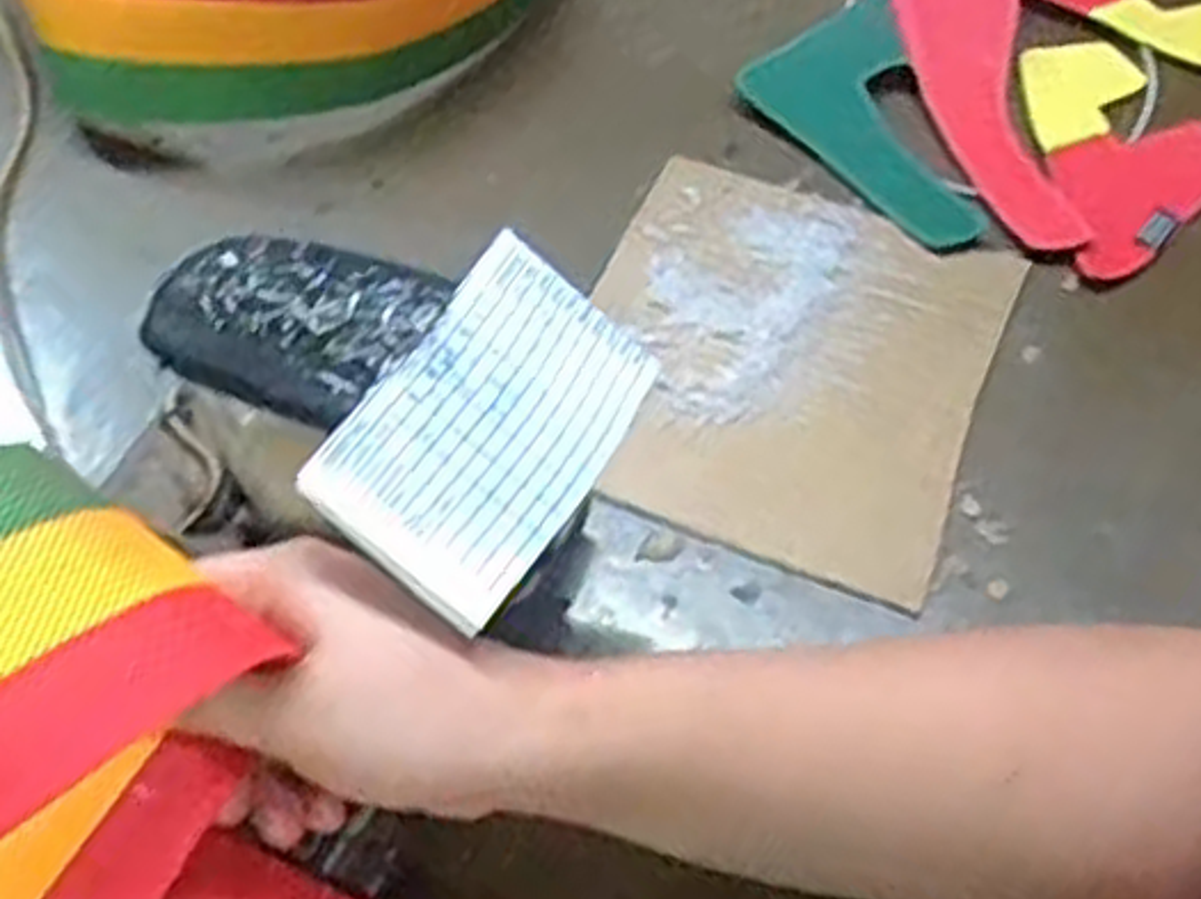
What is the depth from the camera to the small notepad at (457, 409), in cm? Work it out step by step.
Edge pixels: (597, 307), (379, 566)
Physical size parallel to the image plane: about 9.3 cm
Size in the image = sqrt((597 - 379)^2 + (566 - 307)^2) = 339 px
Focal length: about 1410 px
Depth = focal length * physical size / size in the image = 1410 * 9.3 / 339 = 38.7 cm
